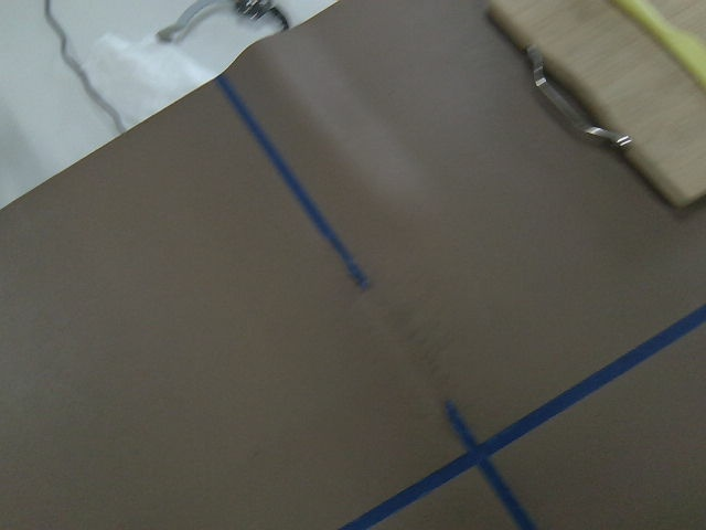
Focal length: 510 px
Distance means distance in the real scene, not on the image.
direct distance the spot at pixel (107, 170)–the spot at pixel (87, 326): 0.142 m.
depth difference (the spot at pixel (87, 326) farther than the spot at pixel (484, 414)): 0.067 m.
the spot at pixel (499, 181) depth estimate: 0.405 m.
